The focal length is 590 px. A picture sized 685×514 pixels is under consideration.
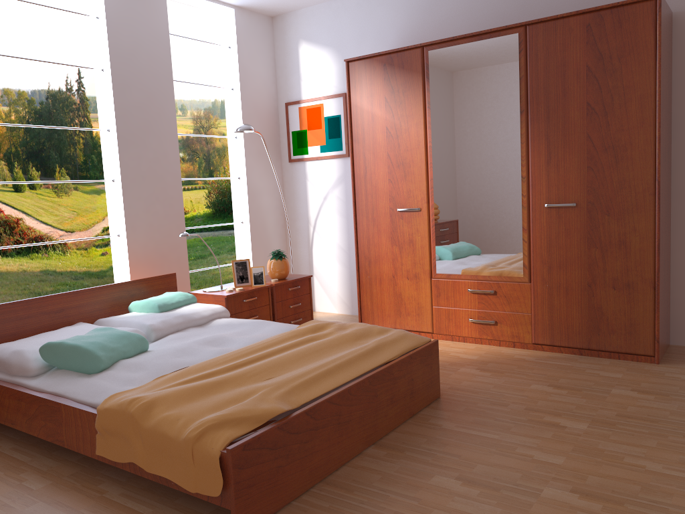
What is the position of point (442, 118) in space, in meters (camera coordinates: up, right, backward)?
(0.90, 0.65, -3.88)

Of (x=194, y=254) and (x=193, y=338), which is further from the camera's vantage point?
(x=194, y=254)

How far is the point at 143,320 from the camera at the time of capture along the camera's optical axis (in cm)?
332

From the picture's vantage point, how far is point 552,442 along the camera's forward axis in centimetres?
241

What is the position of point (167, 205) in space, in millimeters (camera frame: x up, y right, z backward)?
(377, -1271, -4309)

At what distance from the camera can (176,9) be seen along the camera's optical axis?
6.38m

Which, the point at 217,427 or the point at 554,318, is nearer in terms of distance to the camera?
the point at 217,427

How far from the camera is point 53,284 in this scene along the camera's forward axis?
572 centimetres

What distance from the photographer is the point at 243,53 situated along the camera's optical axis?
4.90m

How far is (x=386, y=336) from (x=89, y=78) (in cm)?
456

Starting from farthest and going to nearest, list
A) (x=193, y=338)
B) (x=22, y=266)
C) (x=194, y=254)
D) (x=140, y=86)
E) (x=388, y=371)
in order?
(x=194, y=254) → (x=22, y=266) → (x=140, y=86) → (x=193, y=338) → (x=388, y=371)

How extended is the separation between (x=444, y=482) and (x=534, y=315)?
182 centimetres

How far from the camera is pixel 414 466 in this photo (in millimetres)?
2263

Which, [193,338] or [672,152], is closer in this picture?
[193,338]

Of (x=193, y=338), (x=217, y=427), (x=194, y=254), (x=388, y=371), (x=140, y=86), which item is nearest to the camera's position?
(x=217, y=427)

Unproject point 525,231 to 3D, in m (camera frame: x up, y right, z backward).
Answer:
(0.15, 1.13, -3.66)

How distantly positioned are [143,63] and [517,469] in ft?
11.5

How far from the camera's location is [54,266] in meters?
5.72

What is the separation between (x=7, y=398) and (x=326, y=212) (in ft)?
9.81

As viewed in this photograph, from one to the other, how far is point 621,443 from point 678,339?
1631mm

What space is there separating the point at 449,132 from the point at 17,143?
400 centimetres

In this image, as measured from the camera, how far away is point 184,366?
2.69 metres

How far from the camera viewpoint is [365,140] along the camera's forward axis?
4.24m
